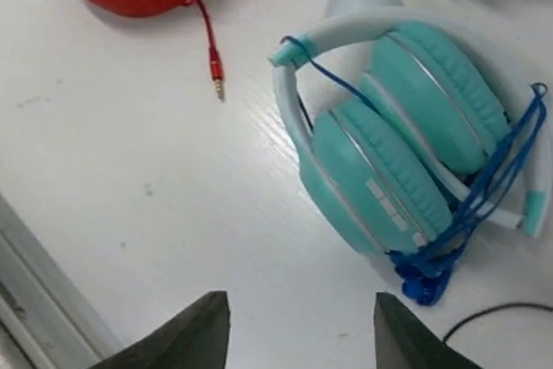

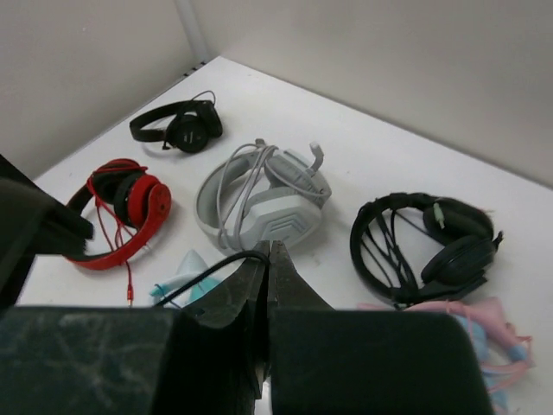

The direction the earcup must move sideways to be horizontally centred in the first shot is left.
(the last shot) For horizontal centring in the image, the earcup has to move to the left.
